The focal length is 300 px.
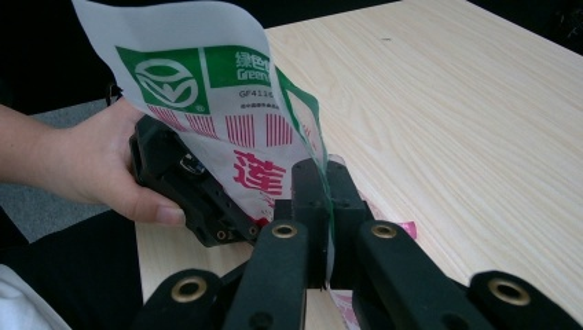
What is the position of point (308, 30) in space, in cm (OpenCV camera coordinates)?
(2.9, -21.2, 46.8)

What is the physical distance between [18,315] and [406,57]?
494mm

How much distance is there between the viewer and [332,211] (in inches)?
3.25

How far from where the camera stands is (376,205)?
0.26m

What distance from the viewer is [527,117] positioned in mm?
332

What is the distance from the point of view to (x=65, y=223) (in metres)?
0.97

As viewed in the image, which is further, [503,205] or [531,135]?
[531,135]

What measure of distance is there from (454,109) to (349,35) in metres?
0.20

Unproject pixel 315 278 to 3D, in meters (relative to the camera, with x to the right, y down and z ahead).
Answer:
(0.007, 0.031, 0.082)

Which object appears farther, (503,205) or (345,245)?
(503,205)

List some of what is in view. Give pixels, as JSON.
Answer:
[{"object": "bag", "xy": [227, 117]}]

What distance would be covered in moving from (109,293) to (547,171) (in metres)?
0.44

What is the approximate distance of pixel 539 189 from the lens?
10.63 inches

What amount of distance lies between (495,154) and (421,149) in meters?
0.07

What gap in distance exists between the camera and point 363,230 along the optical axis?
74 mm

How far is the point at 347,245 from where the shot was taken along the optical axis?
0.266ft

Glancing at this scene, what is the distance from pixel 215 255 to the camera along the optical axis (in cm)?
23.5

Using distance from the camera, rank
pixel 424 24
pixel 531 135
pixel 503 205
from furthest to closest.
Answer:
pixel 424 24
pixel 531 135
pixel 503 205
